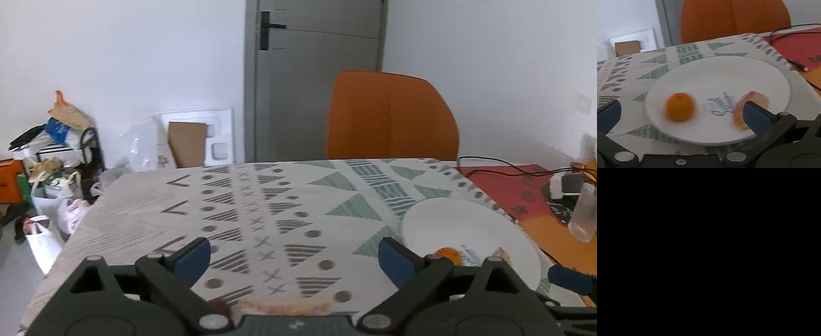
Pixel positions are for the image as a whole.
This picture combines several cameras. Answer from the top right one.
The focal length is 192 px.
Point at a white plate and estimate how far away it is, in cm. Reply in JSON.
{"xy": [726, 74], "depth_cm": 32.9}
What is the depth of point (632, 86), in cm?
38.6
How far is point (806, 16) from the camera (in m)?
0.919
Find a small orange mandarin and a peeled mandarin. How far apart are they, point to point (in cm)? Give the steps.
Small orange mandarin: pixel (680, 107), depth ~ 25.1 cm
Peeled mandarin: pixel (761, 98), depth ~ 24.6 cm
Gap across the image ~ 11.3 cm
Depth gap = 25.1 - 24.6 = 0.5 cm
Total distance = sqrt(gap across the image**2 + depth gap**2) = sqrt(11.3**2 + 0.5**2) = 11.3 cm
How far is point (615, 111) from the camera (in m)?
0.119
